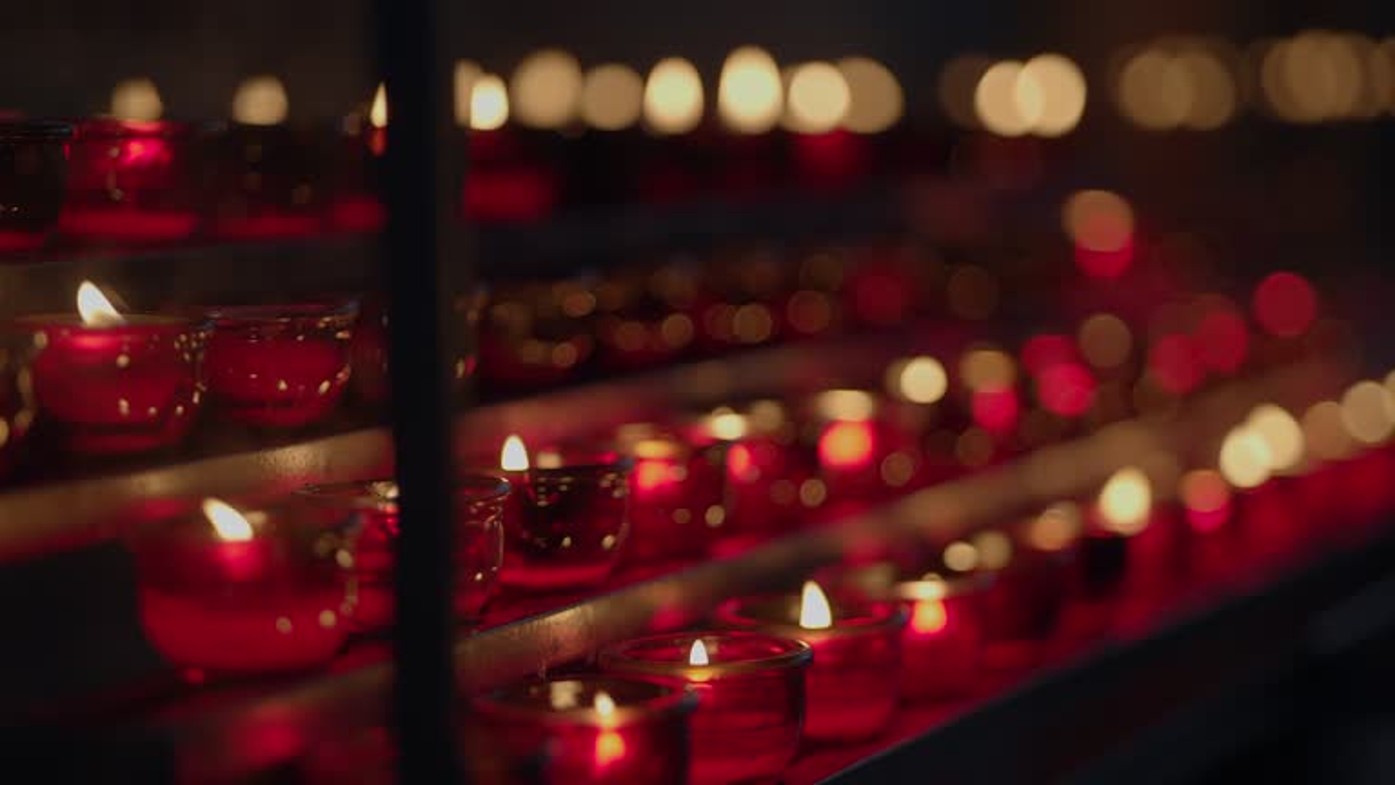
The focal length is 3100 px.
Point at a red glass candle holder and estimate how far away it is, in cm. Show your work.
Location: (242, 591)
Endpoints: (138, 584), (346, 596)
Size in pixels = √((346 - 138)² + (596 - 584)²) = 208 px
Actual size ≈ 6.3 cm
Depth = focal length × actual size / size in pixels = 3100 × 6.3 / 208 = 93.9 cm
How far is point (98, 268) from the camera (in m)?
0.996
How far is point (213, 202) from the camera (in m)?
1.031
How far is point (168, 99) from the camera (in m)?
1.220
